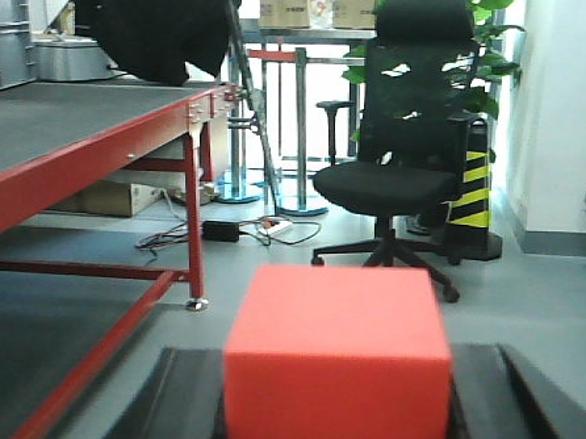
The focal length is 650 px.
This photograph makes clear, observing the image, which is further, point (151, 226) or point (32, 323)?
point (151, 226)

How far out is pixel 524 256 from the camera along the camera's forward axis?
284.9 cm

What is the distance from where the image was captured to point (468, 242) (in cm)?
288.7

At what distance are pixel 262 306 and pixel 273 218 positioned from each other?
317.3cm

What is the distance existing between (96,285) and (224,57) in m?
1.016

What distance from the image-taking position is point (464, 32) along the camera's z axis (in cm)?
252.2

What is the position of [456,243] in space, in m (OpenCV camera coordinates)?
(0.737, 0.110, 2.891)

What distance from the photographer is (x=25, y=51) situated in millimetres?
2465

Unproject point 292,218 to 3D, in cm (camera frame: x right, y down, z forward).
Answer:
(-0.2, -0.4, 339.2)

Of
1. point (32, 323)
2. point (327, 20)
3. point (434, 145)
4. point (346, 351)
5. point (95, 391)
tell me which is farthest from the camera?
point (327, 20)

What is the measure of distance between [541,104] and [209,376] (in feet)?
9.345

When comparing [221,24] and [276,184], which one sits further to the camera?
[276,184]

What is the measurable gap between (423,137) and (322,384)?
2.607m

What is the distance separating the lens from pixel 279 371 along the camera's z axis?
8.7cm

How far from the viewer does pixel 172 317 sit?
234.0 centimetres

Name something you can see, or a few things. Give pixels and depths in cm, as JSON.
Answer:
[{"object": "chair", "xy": [397, 116], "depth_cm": 266.8}, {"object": "block", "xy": [335, 400], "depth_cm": 8.8}, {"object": "table", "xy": [25, 130], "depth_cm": 162.6}]

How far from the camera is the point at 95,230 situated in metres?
3.206

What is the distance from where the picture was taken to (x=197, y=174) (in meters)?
2.278
